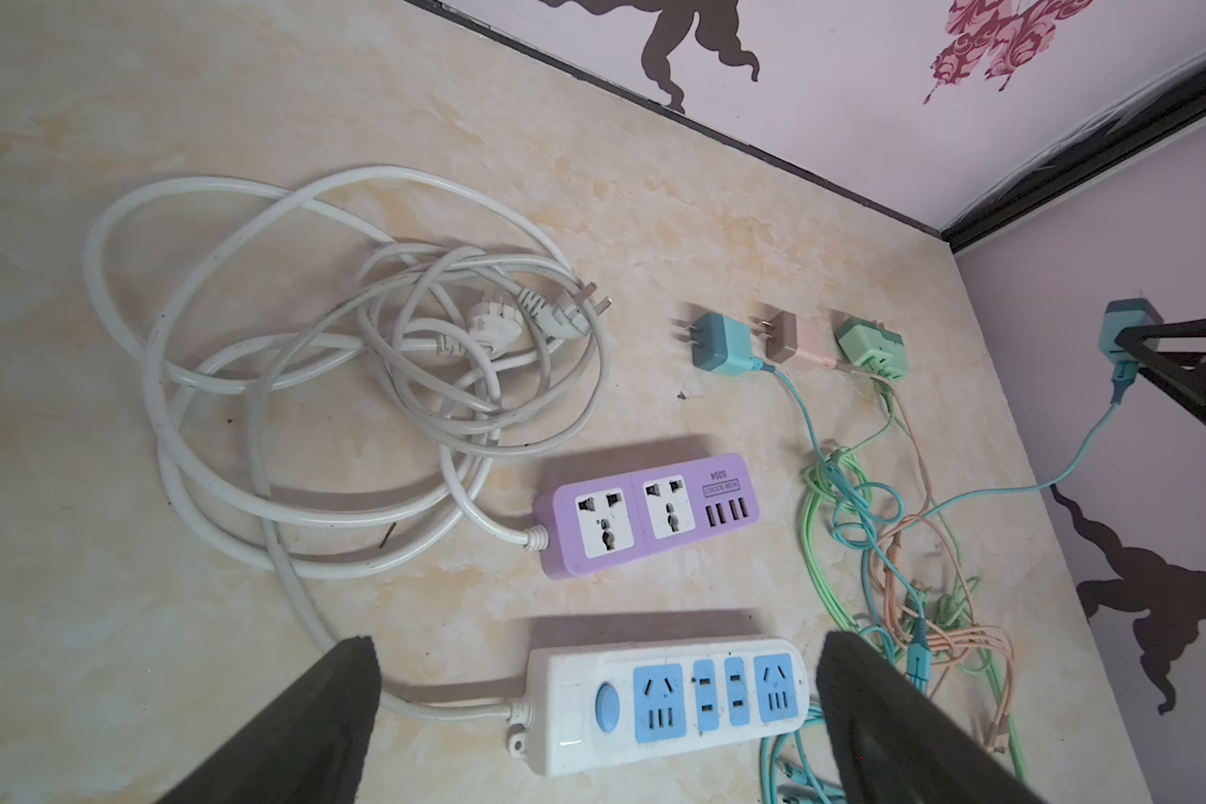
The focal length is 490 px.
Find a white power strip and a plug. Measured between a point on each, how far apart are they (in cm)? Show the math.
White power strip: at (623, 704), depth ≈ 26.5 cm
Plug: at (722, 344), depth ≈ 40.1 cm
Difference in the image plane ≈ 21.0 cm
Depth difference = 40.1 − 26.5 = 13.6 cm
Distance = √(difference in the image plane² + depth difference²) = √(21.0² + 13.6²) = 25.0 cm
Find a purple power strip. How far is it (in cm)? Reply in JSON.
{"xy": [623, 517], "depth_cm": 30.1}
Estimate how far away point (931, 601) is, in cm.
46.1
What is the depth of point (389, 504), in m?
0.27
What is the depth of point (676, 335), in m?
0.42
